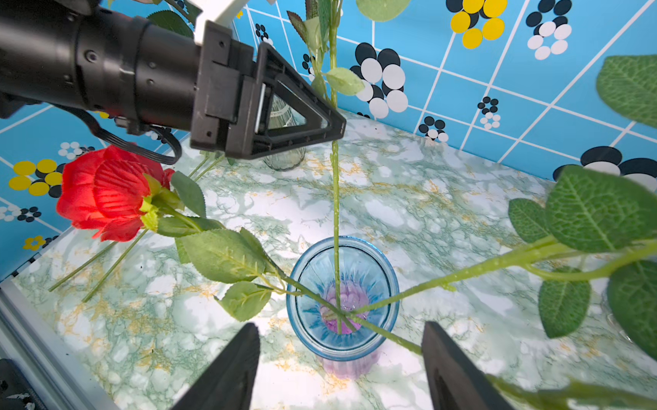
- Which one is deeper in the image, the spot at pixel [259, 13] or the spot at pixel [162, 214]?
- the spot at pixel [259, 13]
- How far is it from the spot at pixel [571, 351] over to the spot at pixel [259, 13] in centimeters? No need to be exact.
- 90 centimeters
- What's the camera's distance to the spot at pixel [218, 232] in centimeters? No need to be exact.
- 20 centimeters
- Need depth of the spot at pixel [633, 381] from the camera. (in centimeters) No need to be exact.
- 37 centimeters
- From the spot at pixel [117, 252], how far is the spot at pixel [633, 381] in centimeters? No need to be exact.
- 87 centimeters
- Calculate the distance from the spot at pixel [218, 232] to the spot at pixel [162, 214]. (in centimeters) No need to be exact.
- 5 centimeters
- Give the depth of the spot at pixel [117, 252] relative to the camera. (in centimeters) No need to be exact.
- 51 centimeters
